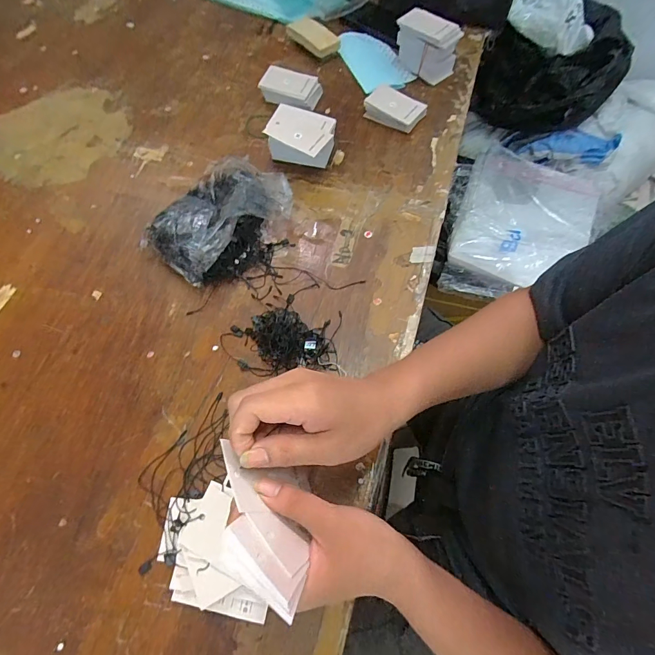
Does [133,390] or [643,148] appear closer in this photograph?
[133,390]

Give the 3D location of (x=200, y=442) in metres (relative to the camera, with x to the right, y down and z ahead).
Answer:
(-0.127, 0.115, 0.370)

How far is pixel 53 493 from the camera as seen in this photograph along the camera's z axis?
1.166 ft

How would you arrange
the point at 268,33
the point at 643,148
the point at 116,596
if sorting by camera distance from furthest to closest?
the point at 643,148, the point at 268,33, the point at 116,596

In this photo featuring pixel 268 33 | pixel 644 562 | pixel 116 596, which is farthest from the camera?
pixel 268 33

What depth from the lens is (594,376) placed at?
0.267 metres

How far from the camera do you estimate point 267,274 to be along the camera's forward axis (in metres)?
0.452

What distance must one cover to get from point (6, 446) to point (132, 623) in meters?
0.214

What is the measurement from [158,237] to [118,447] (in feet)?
0.775

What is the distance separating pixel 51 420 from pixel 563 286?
20.37 inches

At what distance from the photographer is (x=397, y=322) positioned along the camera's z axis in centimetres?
42.5

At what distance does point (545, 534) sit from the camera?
11.40 inches

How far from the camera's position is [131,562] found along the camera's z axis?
0.329 m

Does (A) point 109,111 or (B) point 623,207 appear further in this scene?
(B) point 623,207

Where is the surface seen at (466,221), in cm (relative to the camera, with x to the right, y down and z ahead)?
(35.0, -26.7, 93.6)

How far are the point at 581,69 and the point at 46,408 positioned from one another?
1319 millimetres

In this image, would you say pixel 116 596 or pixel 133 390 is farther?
pixel 133 390

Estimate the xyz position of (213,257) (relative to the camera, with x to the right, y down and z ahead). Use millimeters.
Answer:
(-122, -75, 394)

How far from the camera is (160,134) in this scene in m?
0.562

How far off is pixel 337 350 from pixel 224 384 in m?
0.128

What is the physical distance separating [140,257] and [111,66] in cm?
41.8

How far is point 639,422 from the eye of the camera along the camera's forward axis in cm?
22.5

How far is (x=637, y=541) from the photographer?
0.216 meters
